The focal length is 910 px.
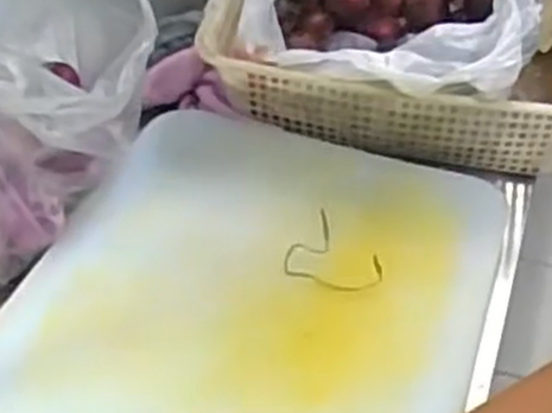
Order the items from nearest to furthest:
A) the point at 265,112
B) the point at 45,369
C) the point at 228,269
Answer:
the point at 45,369, the point at 228,269, the point at 265,112

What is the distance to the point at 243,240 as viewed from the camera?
75.0 centimetres

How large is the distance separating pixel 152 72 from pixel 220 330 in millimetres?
325

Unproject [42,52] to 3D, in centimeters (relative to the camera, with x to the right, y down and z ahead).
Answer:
(-22.3, -14.9, 90.7)

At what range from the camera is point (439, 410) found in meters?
0.66

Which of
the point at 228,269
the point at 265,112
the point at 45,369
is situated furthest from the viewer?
the point at 265,112

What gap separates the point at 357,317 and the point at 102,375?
0.18 m

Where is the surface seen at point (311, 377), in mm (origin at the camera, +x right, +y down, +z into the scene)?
(26, 121, 664)

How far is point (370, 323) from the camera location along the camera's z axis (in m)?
0.69

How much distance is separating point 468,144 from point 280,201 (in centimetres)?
18.0

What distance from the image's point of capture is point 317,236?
2.468 ft

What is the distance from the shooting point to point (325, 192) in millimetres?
797

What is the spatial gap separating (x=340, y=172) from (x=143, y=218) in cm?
17.9

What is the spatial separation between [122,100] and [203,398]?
0.26m

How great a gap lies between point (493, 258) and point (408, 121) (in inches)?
5.52

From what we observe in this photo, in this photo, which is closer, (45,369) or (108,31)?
(45,369)

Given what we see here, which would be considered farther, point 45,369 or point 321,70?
point 321,70

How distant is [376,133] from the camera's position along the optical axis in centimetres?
82.2

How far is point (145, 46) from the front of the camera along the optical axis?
807mm

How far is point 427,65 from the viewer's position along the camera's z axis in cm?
77.9

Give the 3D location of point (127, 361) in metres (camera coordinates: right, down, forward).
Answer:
(-0.101, 0.107, 0.670)

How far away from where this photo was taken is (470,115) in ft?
2.58
